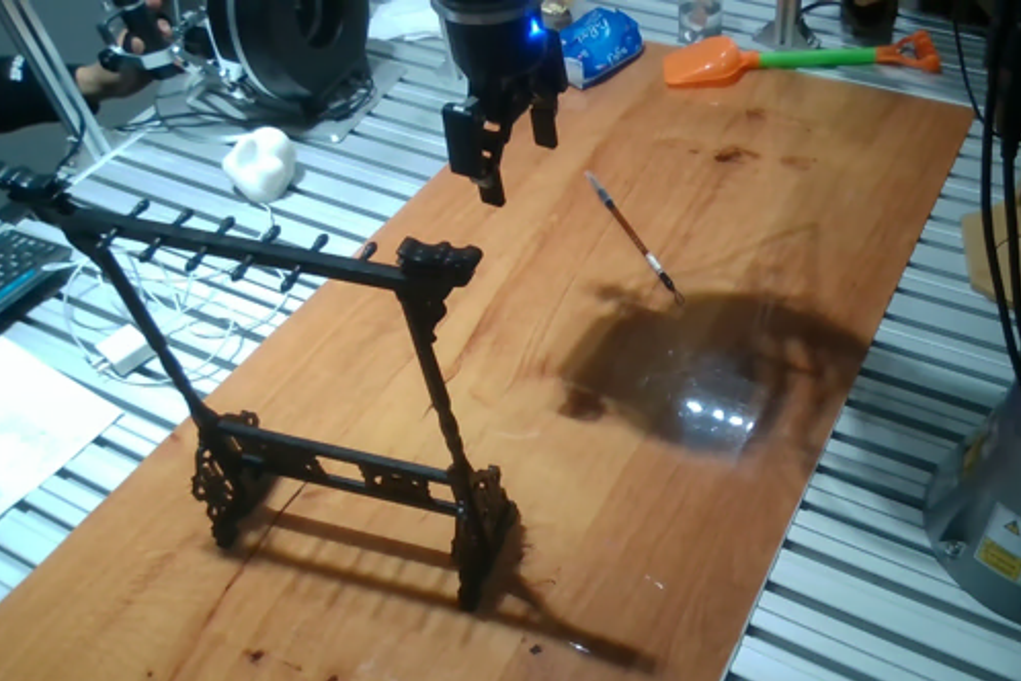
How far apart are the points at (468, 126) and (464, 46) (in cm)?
5.9
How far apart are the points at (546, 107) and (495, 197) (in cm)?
10.0
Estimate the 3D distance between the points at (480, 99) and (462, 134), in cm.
3.1
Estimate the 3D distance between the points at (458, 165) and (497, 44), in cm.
10.4
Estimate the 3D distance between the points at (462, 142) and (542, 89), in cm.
9.7
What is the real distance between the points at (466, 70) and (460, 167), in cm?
7.5
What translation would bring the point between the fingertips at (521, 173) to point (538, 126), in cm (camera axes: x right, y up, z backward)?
1.3, 4.5, -1.2
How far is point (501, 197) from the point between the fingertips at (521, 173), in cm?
4.9
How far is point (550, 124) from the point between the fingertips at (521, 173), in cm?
5.1
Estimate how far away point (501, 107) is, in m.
0.755
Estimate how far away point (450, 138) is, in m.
0.741
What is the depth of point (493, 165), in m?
0.769
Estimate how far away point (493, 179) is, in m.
0.785
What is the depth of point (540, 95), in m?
0.792
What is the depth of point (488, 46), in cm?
70.6
